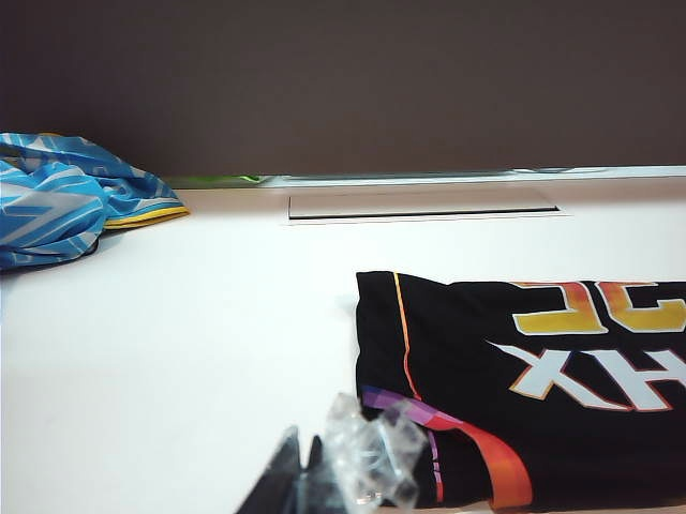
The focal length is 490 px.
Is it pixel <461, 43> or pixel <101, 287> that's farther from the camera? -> pixel <461, 43>
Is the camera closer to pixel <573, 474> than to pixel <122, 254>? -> yes
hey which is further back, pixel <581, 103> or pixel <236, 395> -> pixel <581, 103>
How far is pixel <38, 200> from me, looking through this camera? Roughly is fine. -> 51 cm
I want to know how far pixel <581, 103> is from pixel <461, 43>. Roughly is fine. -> 21 cm
